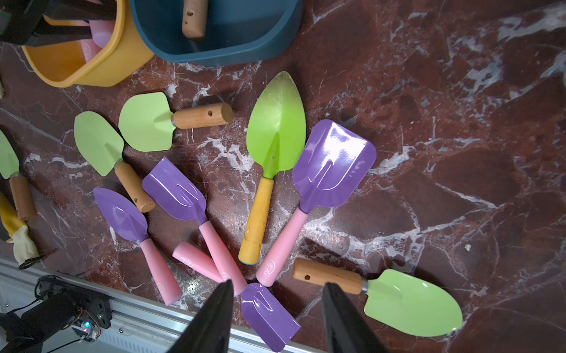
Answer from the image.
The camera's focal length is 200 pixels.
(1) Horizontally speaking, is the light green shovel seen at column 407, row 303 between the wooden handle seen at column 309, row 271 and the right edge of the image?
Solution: yes
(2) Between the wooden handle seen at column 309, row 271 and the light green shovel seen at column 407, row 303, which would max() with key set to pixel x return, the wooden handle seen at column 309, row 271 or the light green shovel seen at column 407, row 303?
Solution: the light green shovel
